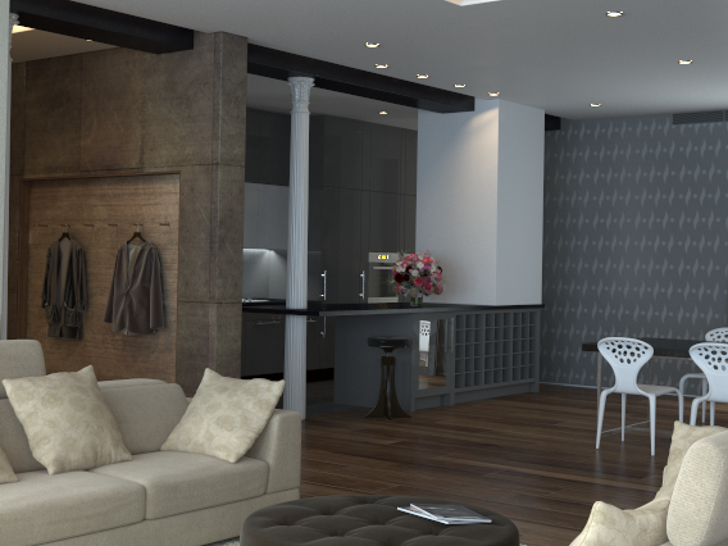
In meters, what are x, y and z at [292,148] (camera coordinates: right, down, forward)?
(-0.60, -1.06, 9.62)

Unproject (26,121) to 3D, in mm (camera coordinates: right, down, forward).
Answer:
(-2871, -1292, 9656)

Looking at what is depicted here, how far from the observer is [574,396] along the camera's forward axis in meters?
11.7

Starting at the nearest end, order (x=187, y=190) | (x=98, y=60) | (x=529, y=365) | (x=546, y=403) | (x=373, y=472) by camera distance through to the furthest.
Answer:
1. (x=373, y=472)
2. (x=187, y=190)
3. (x=98, y=60)
4. (x=546, y=403)
5. (x=529, y=365)

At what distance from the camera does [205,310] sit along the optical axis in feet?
27.3

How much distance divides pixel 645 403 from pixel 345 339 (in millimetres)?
3088

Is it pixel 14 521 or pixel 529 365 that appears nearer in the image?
pixel 14 521

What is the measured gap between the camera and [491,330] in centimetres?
1138

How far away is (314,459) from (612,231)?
19.5 ft

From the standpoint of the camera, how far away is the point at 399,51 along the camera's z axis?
889cm

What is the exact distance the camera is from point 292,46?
28.7ft

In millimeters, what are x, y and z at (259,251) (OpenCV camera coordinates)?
(-1195, -243, 13021)

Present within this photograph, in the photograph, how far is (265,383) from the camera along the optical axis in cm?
563

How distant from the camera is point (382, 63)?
942cm

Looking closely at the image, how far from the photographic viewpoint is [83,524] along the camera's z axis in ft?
15.1

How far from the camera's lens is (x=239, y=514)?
5.32 meters

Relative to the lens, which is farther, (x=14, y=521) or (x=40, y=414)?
(x=40, y=414)

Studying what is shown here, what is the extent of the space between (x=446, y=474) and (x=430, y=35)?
10.4 ft

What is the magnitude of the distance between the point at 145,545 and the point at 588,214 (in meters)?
8.71

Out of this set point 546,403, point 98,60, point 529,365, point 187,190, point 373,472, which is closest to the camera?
point 373,472

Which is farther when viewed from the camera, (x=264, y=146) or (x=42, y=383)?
(x=264, y=146)

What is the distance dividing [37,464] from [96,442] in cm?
27

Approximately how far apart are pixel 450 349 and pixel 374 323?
80cm
